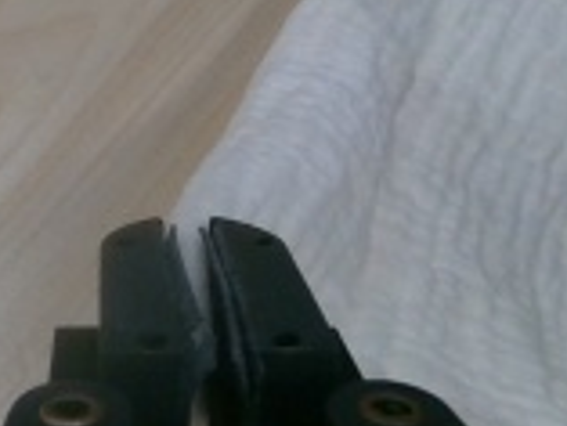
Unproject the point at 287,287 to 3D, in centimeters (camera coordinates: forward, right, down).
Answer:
(8.7, 0.0, 0.8)

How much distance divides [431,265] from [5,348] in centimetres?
10.2

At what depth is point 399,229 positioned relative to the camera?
19.8 cm

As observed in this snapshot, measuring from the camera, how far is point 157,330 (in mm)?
78

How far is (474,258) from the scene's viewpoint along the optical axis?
20.1 centimetres

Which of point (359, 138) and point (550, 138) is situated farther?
point (550, 138)

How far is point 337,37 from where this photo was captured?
0.215 m

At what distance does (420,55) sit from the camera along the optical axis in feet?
0.789

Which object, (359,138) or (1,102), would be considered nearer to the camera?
(1,102)

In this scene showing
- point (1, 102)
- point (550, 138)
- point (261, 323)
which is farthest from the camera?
point (550, 138)

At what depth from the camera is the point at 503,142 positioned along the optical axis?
230 millimetres

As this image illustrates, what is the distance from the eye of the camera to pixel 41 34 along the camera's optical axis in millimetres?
193

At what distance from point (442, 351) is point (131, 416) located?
0.125 m

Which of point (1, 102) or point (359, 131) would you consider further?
point (359, 131)

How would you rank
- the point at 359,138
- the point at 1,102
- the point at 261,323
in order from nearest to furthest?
the point at 261,323 < the point at 1,102 < the point at 359,138

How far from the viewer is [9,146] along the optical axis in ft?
0.558

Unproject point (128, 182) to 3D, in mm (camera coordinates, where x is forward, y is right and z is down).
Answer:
(179, -36, -7)

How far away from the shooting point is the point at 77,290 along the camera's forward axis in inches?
6.20

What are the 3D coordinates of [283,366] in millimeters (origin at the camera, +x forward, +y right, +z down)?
(76, 0, 15)

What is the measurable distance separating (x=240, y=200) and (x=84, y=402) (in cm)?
9.7

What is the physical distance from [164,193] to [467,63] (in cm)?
10.8

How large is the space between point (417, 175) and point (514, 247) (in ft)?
0.095

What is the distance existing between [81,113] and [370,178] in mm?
72
